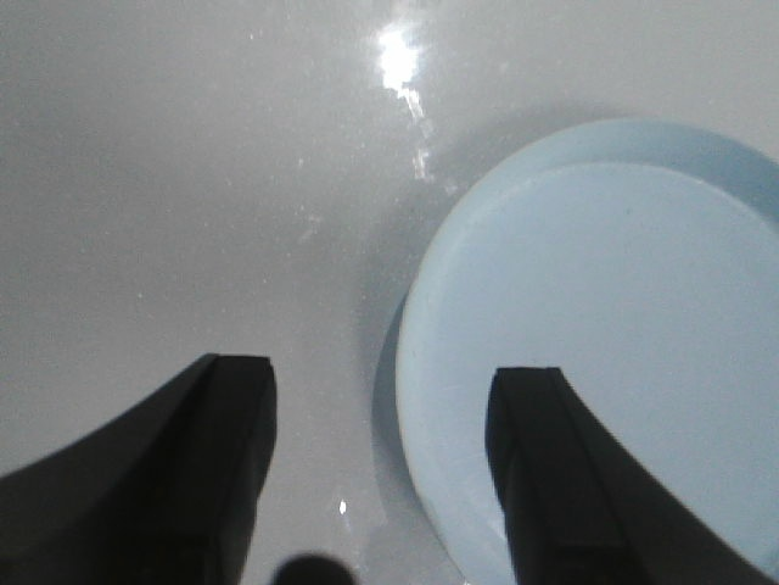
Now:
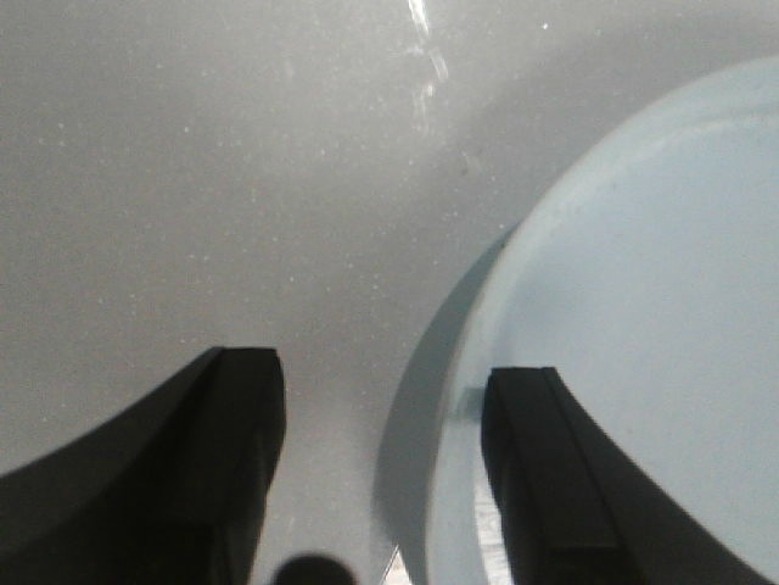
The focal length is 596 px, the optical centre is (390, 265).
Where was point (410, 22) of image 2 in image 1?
[372, 127]
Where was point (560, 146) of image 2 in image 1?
[471, 190]
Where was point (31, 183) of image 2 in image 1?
[162, 237]
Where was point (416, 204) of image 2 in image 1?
[385, 231]
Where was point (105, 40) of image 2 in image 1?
[199, 155]
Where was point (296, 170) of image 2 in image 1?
[311, 217]
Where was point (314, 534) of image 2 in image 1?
[337, 440]
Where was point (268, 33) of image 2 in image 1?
[290, 142]
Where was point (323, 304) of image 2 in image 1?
[332, 295]
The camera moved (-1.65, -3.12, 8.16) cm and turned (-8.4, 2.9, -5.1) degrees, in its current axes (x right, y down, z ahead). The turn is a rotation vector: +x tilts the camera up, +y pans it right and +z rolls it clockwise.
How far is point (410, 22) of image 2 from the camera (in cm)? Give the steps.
Match in image 1: (372, 127)
Lens distortion: small
Without the rotation = (372, 127) rotated by (8.4, -2.9, 5.1) degrees = (357, 28)
Parallax in x = 357 - 410 = -53 px
Pixels from centre = 357 - 390 = -33 px
Depth = (focal length * move right - pixels from centre * move ahead) / parallax = (596 * (-1.65) - (-33) * 8.16) / (-53) = (-983.4 - (-269.28)) / (-53) = -714.12 / (-53) = 13.5 cm
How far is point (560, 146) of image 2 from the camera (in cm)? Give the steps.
Match in image 1: (471, 190)
Lens distortion: small
Without the rotation = (471, 190) rotated by (8.4, -2.9, 5.1) degrees = (453, 106)
Parallax in x = 453 - 560 = -107 px
Pixels from centre = 453 - 390 = 63 px
Depth = (focal length * move right - pixels from centre * move ahead) / parallax = (596 * (-1.65) - 63 * 8.16) / (-107) = (-983.4 - 514.08) / (-107) = -1497.48 / (-107) = 14.0 cm
